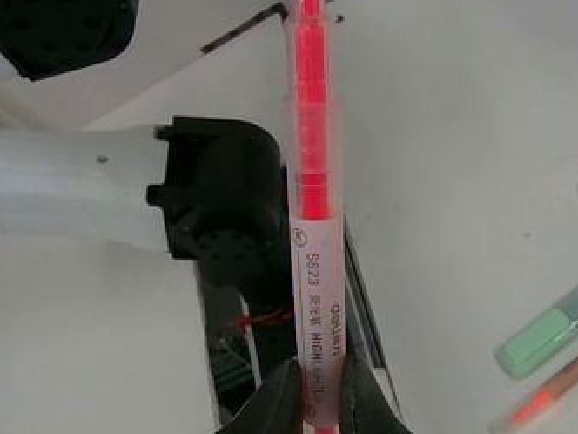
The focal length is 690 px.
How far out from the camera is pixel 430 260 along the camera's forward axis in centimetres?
46.7

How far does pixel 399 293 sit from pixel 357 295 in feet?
0.107

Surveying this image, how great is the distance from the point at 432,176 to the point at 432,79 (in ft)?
0.310

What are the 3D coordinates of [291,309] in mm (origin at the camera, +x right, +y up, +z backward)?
(2, -66, -491)

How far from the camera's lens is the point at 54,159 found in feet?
1.347

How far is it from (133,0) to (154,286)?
1.123 feet

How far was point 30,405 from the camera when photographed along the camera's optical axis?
1.956 feet

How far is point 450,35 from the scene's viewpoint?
568mm

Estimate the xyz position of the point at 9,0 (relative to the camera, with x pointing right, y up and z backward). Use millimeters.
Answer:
(-107, 82, -283)

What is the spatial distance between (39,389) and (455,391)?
374 millimetres

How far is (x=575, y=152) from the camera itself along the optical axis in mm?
453

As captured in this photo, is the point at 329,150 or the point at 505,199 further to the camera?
the point at 505,199

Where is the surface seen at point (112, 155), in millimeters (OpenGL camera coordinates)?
(-101, 34, -414)

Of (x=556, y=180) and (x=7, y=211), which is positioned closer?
(x=7, y=211)

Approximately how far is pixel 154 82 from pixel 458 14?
1.061 feet

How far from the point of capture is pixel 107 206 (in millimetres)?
406

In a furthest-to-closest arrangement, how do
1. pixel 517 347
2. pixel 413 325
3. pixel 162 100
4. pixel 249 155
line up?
1. pixel 162 100
2. pixel 413 325
3. pixel 249 155
4. pixel 517 347

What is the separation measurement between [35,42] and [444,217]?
0.947 ft

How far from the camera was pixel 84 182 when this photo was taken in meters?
0.405

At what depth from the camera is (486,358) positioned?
410mm

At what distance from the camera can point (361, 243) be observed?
505 mm

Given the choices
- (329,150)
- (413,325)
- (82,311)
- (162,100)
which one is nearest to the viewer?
(329,150)

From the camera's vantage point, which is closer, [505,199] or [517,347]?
[517,347]
